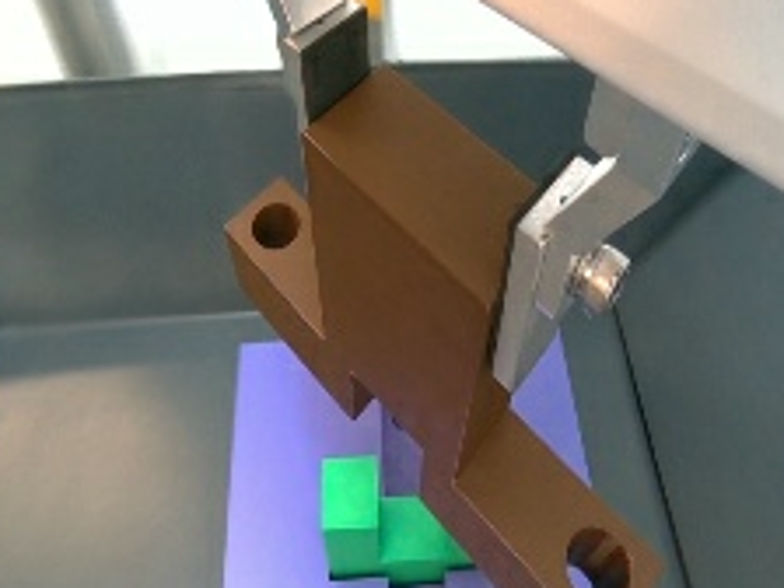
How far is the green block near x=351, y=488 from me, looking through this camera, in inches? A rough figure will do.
11in
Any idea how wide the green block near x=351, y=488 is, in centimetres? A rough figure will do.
3cm
